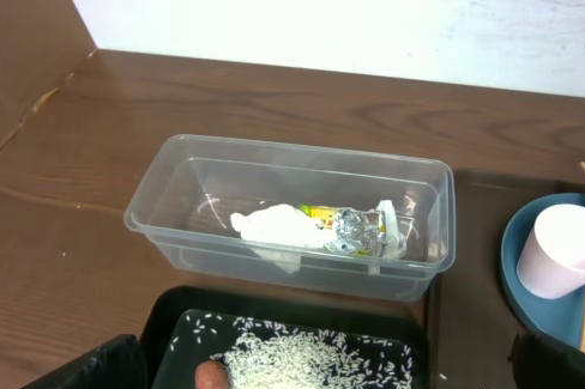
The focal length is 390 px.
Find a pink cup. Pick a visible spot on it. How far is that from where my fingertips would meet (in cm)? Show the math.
Where the fingertips would meet: pixel (322, 353), depth ≈ 9.5 cm
Pink cup: pixel (572, 249), depth ≈ 38.7 cm
Ahead = object depth − fingertip depth = 38.7 − 9.5 = 29.2 cm
Right of the fingertips ≈ 24.7 cm
Down from the fingertips ≈ 0.0 cm
Distance = √(ahead² + right² + down²) = √(29.2² + 24.7² + 0.0²) = 38.2 cm
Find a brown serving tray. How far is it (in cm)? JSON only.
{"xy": [474, 324], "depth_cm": 40.3}
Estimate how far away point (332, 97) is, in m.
0.63
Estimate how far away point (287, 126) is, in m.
0.59
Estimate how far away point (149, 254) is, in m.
0.46
